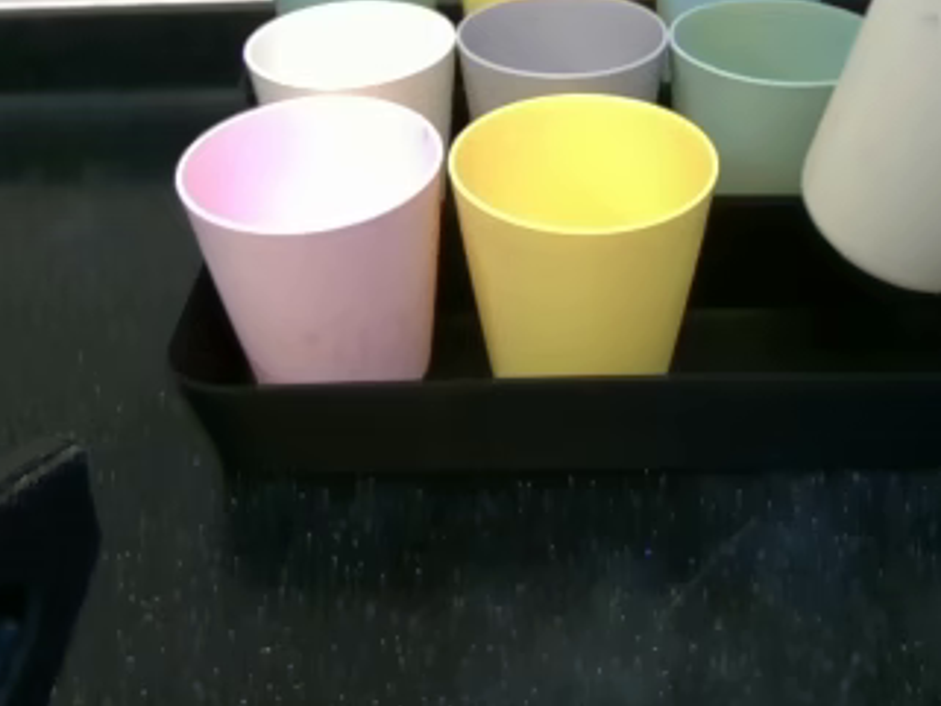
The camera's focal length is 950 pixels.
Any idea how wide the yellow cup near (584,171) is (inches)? 2.8 in.
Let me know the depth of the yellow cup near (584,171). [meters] 0.335 m.
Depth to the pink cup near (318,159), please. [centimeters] 32.9 cm.
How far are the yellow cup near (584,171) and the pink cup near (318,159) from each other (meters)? 0.093 m.
